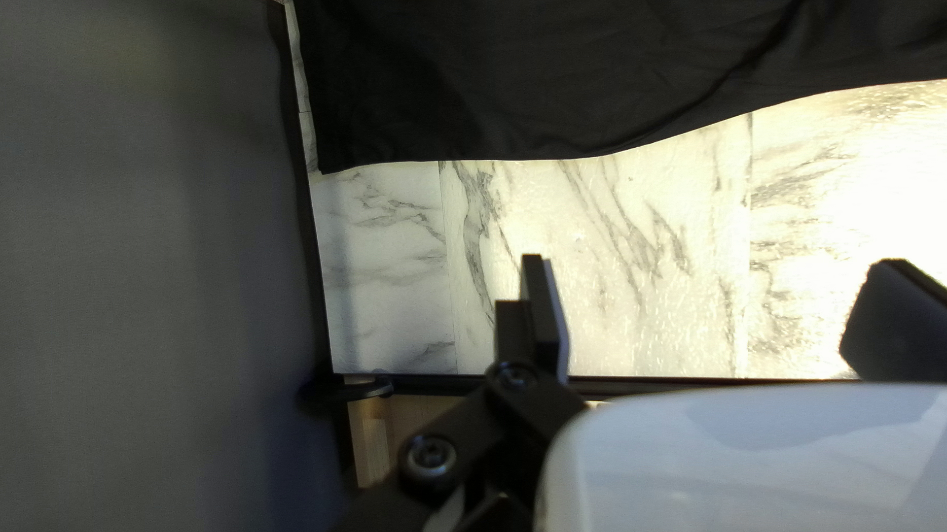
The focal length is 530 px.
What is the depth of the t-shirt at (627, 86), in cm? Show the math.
True size ≈ 53.9 cm
Edges: (309, 86), (867, 86)
Apparent size = 867 − 309 = 558 px
Distance from the camera = focal length × true size ÷ apparent size = 530 × 53.9 ÷ 558 = 51.2 cm
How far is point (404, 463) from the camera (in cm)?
9.0
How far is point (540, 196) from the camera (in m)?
0.552
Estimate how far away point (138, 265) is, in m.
0.427
